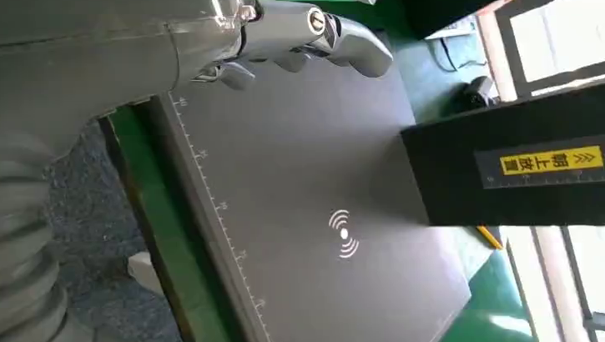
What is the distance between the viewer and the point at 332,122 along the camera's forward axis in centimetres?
39.4

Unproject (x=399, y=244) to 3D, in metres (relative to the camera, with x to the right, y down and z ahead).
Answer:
(0.116, 0.089, 0.432)

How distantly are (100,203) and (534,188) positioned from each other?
0.89 metres

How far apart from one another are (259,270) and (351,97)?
0.23 meters

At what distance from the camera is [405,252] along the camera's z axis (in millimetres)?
435

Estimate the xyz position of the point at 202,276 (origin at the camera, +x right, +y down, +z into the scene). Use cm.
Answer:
(-8.3, 8.8, 29.9)

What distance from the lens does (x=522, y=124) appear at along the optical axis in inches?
14.06

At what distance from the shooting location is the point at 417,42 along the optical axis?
0.57 m

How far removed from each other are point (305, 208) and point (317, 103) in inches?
4.54

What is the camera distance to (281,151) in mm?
341

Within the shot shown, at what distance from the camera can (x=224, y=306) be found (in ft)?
0.99

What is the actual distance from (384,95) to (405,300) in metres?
0.26

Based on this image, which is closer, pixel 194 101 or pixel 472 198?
pixel 194 101

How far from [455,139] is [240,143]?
0.25m

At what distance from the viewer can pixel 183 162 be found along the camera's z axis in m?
0.28

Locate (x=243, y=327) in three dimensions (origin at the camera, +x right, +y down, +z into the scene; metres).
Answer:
(-0.049, 0.129, 0.296)

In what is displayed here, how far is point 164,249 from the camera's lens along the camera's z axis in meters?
0.29

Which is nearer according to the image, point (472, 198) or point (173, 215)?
point (173, 215)

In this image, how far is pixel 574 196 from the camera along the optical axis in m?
0.34

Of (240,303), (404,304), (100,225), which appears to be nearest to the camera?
(240,303)

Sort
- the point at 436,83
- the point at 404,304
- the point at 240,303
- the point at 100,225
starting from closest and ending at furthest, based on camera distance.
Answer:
the point at 240,303 < the point at 404,304 < the point at 436,83 < the point at 100,225

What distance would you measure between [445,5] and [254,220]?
42.7cm

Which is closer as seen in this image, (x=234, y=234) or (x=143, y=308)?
(x=234, y=234)
